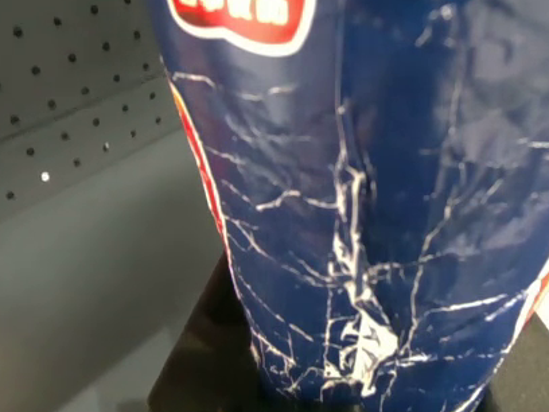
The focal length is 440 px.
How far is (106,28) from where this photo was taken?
0.294 m

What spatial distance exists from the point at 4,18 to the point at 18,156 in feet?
0.276

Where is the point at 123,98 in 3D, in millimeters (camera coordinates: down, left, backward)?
(-76, 107, -328)

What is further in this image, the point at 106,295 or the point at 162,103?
the point at 162,103

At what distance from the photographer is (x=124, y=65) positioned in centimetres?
31.6

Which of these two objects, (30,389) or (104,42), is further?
(104,42)

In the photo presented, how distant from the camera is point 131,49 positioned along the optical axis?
313 mm

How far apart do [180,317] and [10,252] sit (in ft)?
0.386

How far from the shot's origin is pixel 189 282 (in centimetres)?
27.4

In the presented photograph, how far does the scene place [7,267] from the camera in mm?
275

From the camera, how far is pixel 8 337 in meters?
0.242

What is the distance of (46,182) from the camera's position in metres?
0.315

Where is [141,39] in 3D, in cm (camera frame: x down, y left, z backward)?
(-11.4, 9.0, -31.5)

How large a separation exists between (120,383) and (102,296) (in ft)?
0.188

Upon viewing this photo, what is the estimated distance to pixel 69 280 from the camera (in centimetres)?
26.9

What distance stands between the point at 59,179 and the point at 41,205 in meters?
0.021

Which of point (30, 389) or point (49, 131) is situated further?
point (49, 131)

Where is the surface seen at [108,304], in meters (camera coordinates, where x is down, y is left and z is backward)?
(0.057, 0.094, -0.259)

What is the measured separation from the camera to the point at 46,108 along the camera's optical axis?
29.4cm

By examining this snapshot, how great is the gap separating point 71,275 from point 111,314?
0.128 feet

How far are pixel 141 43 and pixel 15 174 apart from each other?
0.394ft
